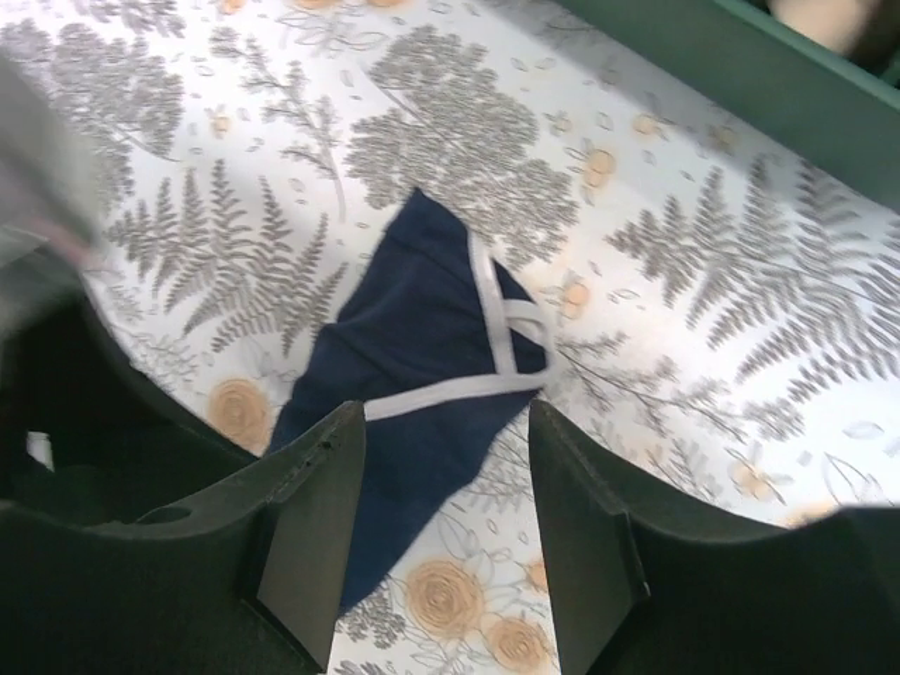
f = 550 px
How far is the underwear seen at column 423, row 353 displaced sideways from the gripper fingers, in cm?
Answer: left by 1.1
